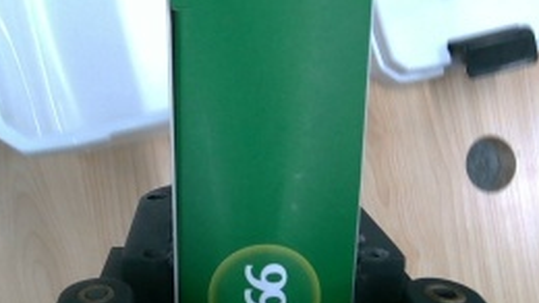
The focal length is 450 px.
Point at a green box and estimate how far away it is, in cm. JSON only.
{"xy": [270, 19], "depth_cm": 6.4}
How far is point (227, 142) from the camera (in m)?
0.068
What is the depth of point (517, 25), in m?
0.360
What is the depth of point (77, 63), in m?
0.335
